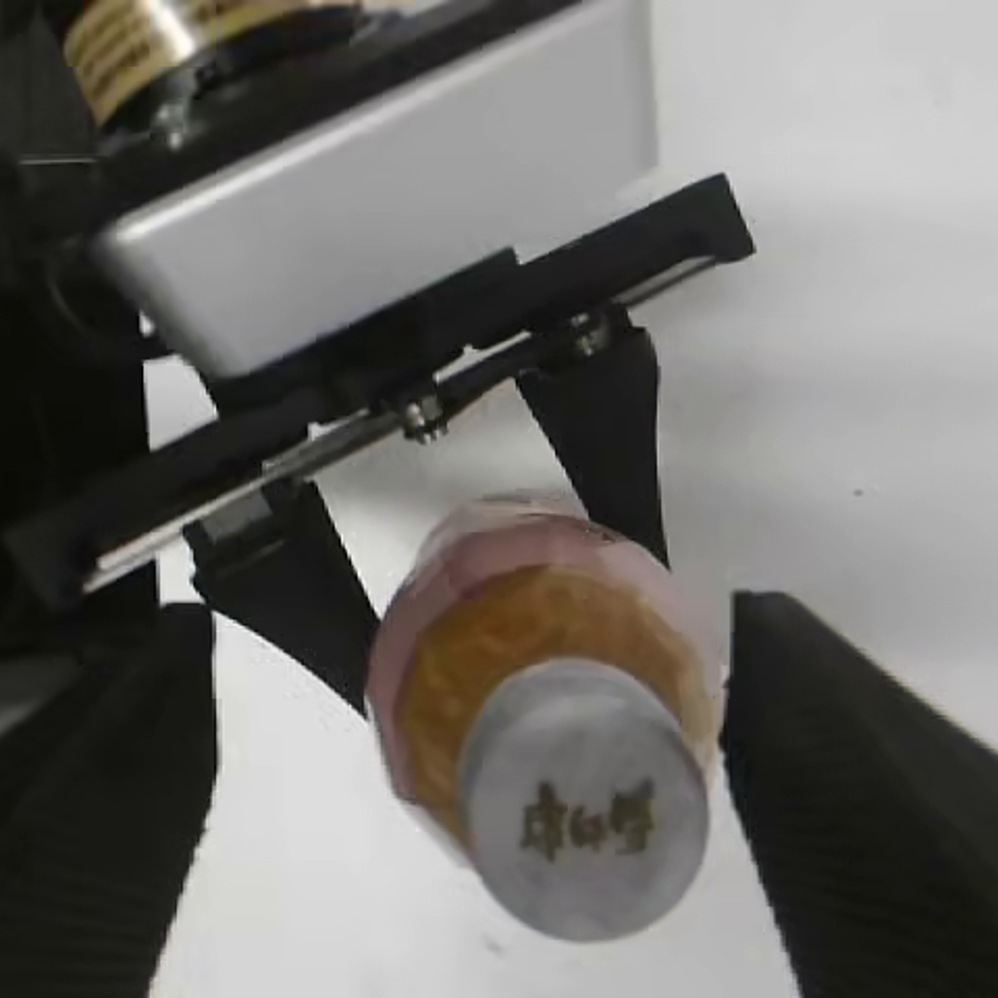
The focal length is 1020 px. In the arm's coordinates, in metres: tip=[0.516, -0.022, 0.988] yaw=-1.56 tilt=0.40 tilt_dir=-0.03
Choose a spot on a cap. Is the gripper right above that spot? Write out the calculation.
Cap: at (581, 822)
Where the gripper would land: (469, 616)
Offset right in the image ≈ 0.012 m
Offset up in the image ≈ -0.016 m
Image right, in the arm's axes = (cos(yaw), sin(yaw)) = (cos(-1.56), sin(-1.56)) = (0.011, -1.000)
Image up, in the arm's axes = (-sin(yaw), cos(yaw)) = (1.000, 0.011)
Move = offset right × image right + offset up × image up = 0.012 × (0.011, -1.000) + (-0.016) × (1.000, 0.011) = (-0.016, -0.012) m
Goal = tip + move = (0.516, -0.022) + (-0.016, -0.012) = (0.500, -0.034) m
Distance to move = √((-0.016)² + (-0.012)²) = 0.02000 m
Lined up (within 0.02 m)? 0.02000 ≥ 0.02, so no
